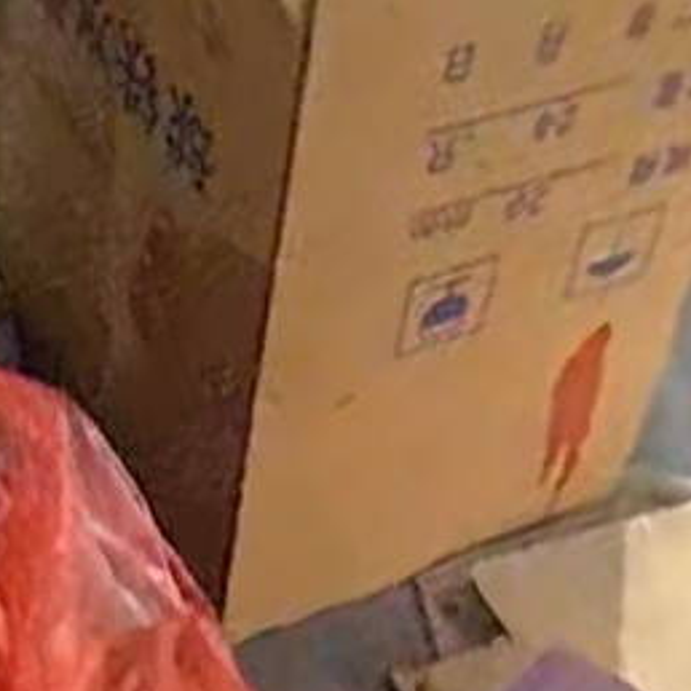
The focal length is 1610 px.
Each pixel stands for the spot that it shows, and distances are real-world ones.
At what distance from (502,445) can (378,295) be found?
0.648 feet

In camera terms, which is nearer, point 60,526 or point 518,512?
point 60,526

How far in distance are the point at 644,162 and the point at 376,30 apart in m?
0.219

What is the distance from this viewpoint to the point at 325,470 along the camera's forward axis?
0.920 meters

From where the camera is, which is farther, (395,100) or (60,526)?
(395,100)

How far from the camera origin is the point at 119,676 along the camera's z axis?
25.07 inches

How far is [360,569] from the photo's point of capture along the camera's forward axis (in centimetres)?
100.3

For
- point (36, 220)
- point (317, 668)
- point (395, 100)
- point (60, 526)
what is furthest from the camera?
point (36, 220)

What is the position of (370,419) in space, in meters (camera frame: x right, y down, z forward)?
(0.014, 0.040, 0.901)

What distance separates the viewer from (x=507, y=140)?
0.786 m

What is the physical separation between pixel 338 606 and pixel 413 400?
0.162 metres

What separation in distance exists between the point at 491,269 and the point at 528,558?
0.796ft

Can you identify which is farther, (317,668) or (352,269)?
(317,668)

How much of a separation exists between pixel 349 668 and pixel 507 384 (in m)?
0.196

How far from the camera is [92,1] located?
104.4cm

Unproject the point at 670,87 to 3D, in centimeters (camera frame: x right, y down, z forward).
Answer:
(16.5, -13.2, 83.5)

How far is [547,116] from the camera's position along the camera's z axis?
0.791 m

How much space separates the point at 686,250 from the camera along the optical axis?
0.953 meters

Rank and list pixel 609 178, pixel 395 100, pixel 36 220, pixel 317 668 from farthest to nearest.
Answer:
1. pixel 36 220
2. pixel 317 668
3. pixel 609 178
4. pixel 395 100

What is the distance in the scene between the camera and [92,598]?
661mm

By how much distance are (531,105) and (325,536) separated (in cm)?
31.2

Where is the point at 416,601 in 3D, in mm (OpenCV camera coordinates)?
(41, 153, 993)

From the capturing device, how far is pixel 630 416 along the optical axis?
41.29 inches
